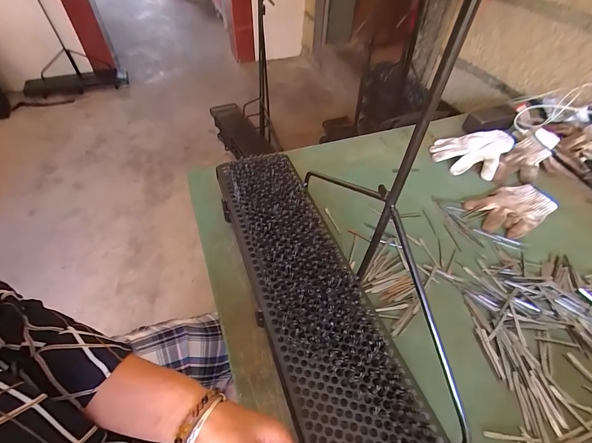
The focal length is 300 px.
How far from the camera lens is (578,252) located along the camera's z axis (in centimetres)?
55.9

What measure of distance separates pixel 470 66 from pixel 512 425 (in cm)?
124.8

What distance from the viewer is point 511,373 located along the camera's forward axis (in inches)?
16.62

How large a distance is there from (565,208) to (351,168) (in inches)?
18.00

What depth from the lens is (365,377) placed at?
13.51 inches

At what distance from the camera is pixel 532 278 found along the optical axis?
1.710 feet

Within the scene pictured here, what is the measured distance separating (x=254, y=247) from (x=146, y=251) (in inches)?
42.50

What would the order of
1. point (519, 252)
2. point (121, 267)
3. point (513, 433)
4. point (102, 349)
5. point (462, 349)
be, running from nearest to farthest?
point (102, 349) → point (513, 433) → point (462, 349) → point (519, 252) → point (121, 267)

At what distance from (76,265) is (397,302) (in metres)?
1.390

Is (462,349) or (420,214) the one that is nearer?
(462,349)

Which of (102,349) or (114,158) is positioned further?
(114,158)

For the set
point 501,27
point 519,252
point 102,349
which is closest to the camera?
point 102,349

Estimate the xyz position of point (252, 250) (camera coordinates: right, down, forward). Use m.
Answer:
(-0.066, 0.044, 0.455)

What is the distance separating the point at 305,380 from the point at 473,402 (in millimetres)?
243

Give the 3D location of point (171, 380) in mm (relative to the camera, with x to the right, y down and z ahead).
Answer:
(-116, 148, 280)

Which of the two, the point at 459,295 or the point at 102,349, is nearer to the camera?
the point at 102,349

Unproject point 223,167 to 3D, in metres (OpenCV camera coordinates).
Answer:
(-0.139, -0.104, 0.583)

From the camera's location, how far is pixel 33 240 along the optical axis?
1417 mm

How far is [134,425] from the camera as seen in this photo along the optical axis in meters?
0.271

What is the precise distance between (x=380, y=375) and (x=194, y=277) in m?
0.986

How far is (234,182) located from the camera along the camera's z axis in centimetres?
53.4

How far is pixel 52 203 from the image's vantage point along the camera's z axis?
1545 mm

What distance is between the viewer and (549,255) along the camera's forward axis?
556 mm
